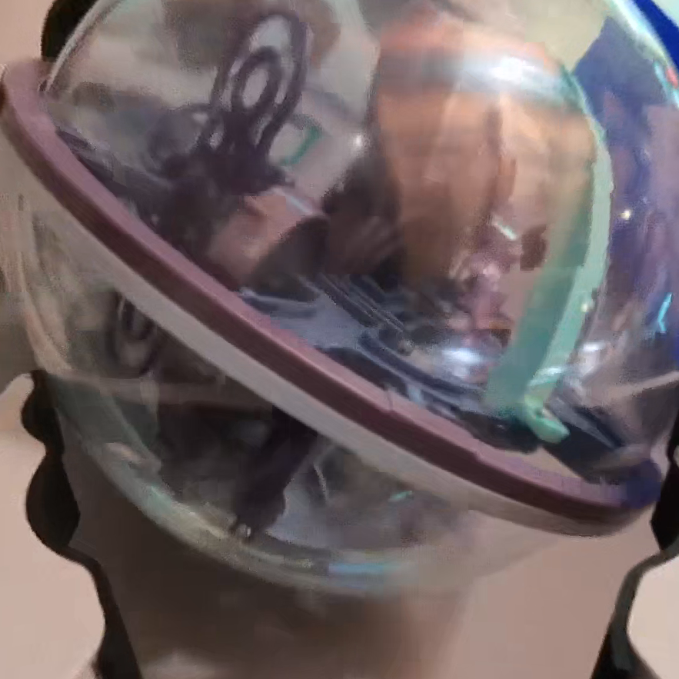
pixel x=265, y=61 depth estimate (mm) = 106
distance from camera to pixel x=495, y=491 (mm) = 87
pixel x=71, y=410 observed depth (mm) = 118
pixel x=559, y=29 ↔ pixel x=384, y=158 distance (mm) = 42
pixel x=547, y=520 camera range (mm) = 93
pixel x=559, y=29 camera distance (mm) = 112
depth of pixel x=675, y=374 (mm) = 112
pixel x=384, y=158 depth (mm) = 100
